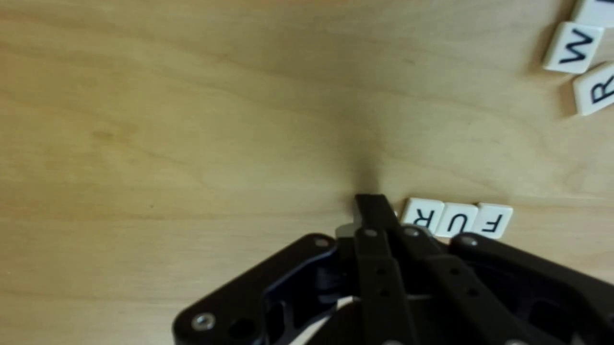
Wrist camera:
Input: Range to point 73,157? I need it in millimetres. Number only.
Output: 149
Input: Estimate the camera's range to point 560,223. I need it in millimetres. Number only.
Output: 191
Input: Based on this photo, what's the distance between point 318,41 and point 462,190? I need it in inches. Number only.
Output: 4.0
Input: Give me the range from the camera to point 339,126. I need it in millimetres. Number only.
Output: 154
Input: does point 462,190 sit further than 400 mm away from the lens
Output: no
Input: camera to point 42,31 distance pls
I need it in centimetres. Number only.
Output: 12.8
